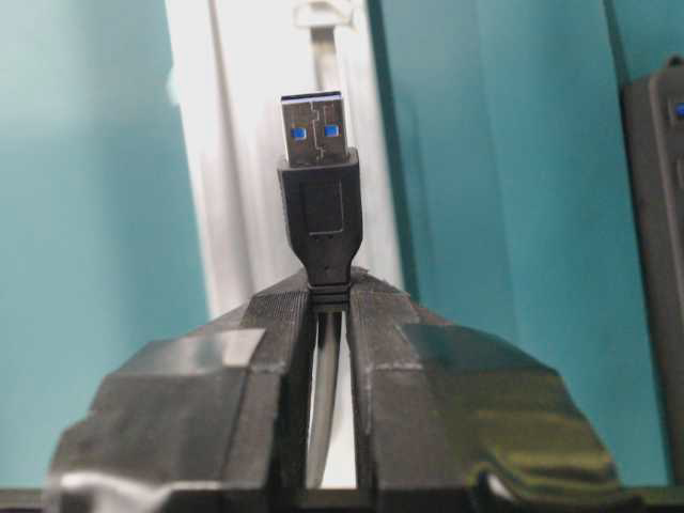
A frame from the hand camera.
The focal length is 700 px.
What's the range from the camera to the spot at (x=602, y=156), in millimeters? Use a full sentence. The camera sees the spot at (x=602, y=156) at a depth of 247 mm.
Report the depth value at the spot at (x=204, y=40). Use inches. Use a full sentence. The distance from the camera to the spot at (x=204, y=40) is 8.5 in.
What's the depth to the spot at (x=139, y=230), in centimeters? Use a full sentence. The depth of the spot at (x=139, y=230) is 22.8 cm.
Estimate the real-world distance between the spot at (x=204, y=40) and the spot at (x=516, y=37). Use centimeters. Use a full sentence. The actual distance between the spot at (x=204, y=40) and the spot at (x=516, y=37) is close to 10.7 cm.
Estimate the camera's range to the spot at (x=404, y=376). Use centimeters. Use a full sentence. The z-distance from the camera to the spot at (x=404, y=376) is 8.1 cm.
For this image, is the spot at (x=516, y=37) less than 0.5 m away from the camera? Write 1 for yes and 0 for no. 1
